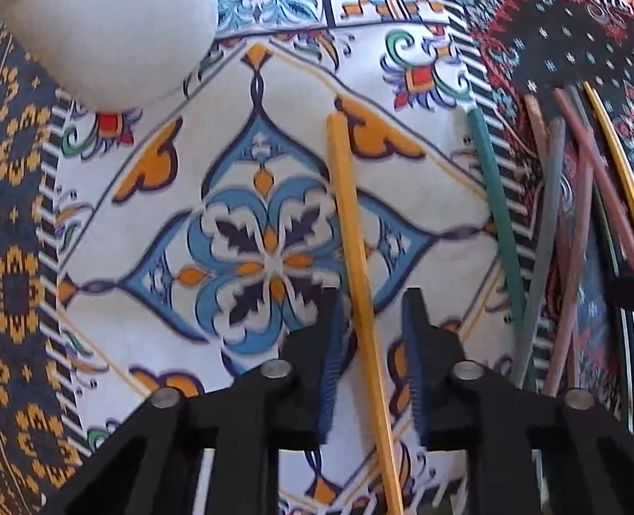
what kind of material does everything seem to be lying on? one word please cloth
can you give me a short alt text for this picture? gripper over colourful sticks on patterned cloth
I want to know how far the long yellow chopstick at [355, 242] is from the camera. 0.132 m
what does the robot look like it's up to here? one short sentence it looks like the gripper is lining up to pick up a yellow-orange stick.
